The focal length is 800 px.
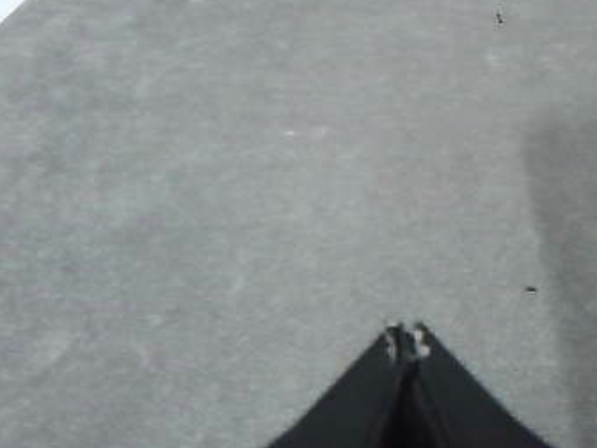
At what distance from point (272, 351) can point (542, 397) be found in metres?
0.097

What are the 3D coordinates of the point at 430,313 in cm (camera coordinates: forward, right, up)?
(29.7, 4.9, -3.4)

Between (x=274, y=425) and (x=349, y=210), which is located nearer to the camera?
(x=274, y=425)

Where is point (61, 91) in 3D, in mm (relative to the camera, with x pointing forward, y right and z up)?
(489, -136, 77)

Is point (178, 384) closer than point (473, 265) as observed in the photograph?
Yes

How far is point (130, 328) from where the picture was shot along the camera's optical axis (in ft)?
1.046

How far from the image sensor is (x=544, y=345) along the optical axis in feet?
0.903

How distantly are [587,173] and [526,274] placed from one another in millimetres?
74

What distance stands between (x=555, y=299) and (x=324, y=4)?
0.313 metres

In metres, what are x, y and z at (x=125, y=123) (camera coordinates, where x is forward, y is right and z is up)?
(0.448, -0.092, 0.054)

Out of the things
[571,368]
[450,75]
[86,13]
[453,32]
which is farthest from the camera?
[86,13]

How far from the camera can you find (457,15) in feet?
1.633

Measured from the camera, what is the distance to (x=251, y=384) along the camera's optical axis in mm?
285

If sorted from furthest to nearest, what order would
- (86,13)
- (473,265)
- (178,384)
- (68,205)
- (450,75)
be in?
(86,13) → (450,75) → (68,205) → (473,265) → (178,384)

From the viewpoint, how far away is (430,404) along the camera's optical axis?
0.331 feet

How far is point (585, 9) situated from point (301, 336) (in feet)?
1.006

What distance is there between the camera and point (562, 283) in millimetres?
297

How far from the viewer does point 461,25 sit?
19.11 inches

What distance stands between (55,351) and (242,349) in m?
0.070

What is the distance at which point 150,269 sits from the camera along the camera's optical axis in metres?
0.345

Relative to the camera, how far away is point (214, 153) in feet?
1.342

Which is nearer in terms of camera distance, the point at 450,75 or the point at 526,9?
the point at 450,75

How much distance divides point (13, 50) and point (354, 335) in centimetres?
35.9
